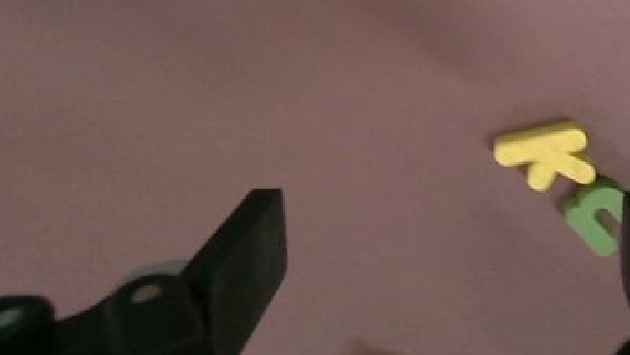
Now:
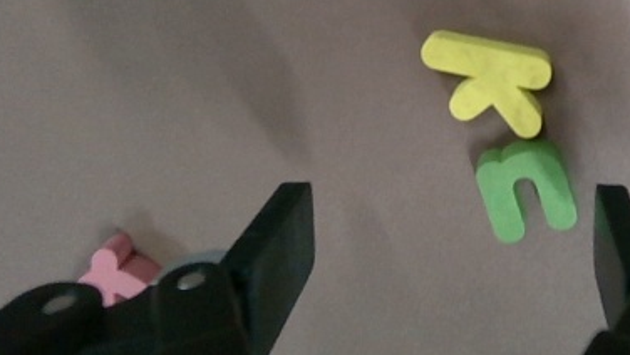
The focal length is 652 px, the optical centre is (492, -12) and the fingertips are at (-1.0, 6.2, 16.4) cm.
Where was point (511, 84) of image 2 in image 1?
[563, 153]
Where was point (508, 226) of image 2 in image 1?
[602, 244]
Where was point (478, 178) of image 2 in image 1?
[568, 221]
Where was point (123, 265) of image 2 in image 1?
out of view
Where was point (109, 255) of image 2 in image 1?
out of view
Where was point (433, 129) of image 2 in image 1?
[524, 203]
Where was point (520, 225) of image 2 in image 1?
[611, 240]
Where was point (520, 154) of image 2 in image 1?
[589, 195]
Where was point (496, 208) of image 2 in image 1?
[589, 236]
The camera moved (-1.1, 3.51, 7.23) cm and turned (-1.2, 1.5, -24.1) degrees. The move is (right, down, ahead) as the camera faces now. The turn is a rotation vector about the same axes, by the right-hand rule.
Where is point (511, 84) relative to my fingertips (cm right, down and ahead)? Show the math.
Match in image 1: (563, 153)
Lens distortion: small
With the camera's turn undone = (563, 153) rotated by (1.2, -1.5, 24.1) degrees = (476, 150)
Disparity in y = 150 - 84 = 66 px
Pixels from centre = 150 - (-12) = 162 px
Depth = (focal length · move down - pixels from centre · move ahead) / disparity = (652 · 3.51 - 162 · 7.23) / 66 = (2288.52 - 1171.26) / 66 = 1117.26 / 66 = 16.9 cm
Right of the camera = (x - centre x) · depth / focal length = (511 - 492) · 16.9 / 652 = 0.5 cm
Down from the camera = (y - centre y) · depth / focal length = (84 - (-12)) · 16.9 / 652 = 2.5 cm
Offset = (right, down, depth) - fingertips = (0.5, 2.5, 16.9) - (-1.0, 6.2, 16.4) = (1.5, -3.7, 0.5) cm
Would closing now pinch that exact spot? no
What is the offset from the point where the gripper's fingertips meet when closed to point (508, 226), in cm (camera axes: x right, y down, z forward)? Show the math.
Match in image 1: (602, 244)
Lens distortion: small
With the camera's turn undone = (602, 244) rotated by (1.2, -1.5, 24.1) degrees = (474, 247)
Disparity in x = 474 - 508 = -34 px
Pixels from centre = 474 - 492 = -18 px
Depth = (focal length · move right - pixels from centre · move ahead) / disparity = (652 · (-1.1) - (-18) · 7.23) / (-34) = (-717.2 - (-130.14)) / (-34) = -587.06 / (-34) = 17.3 cm
Right of the camera = (x - centre x) · depth / focal length = (508 - 492) · 17.3 / 652 = 0.4 cm
Down from the camera = (y - centre y) · depth / focal length = (226 - (-12)) · 17.3 / 652 = 6.3 cm
Offset = (right, down, depth) - fingertips = (0.4, 6.3, 17.3) - (-1.0, 6.2, 16.4) = (1.4, 0.1, 0.9) cm
Would closing now pinch that exact spot? maybe
